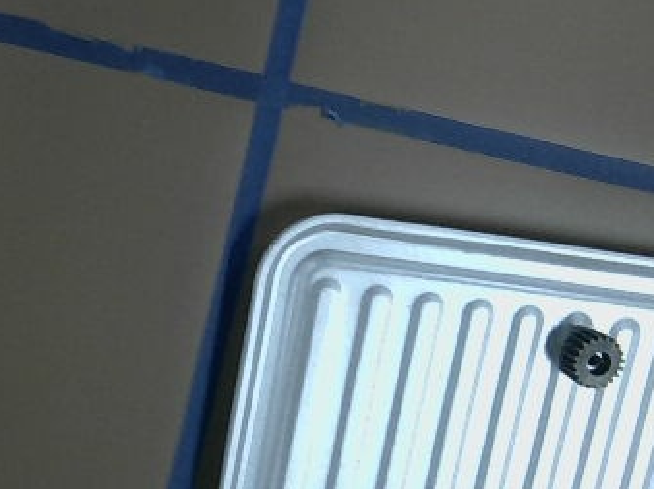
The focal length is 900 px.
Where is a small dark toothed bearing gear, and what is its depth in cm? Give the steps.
Pixel: (591, 356)
Edges: (561, 343), (618, 372)
Size in pixels = sqrt((618 - 561)^2 + (372 - 343)^2) = 64 px
True size ≈ 2.3 cm
Distance = focal length * true size / size in pixels = 900 * 2.3 / 64 = 32.3 cm
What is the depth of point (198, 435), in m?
0.34
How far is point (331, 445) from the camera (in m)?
0.35
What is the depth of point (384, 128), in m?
0.33
